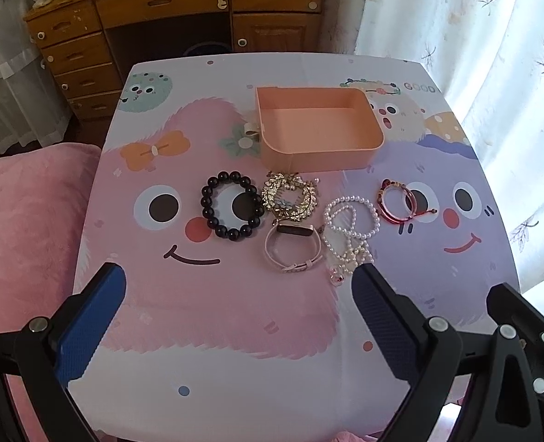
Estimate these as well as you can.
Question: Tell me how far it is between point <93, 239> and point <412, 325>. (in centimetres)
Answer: Best guess: 38.3 centimetres.

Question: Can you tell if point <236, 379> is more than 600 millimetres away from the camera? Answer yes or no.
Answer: no

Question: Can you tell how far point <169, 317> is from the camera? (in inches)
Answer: The depth is 12.0 inches.

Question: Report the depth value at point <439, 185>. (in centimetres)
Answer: Close to 39.8 centimetres.

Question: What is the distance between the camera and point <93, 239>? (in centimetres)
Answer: It's about 33.1 centimetres away.

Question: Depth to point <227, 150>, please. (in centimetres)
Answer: Its depth is about 40.2 centimetres.

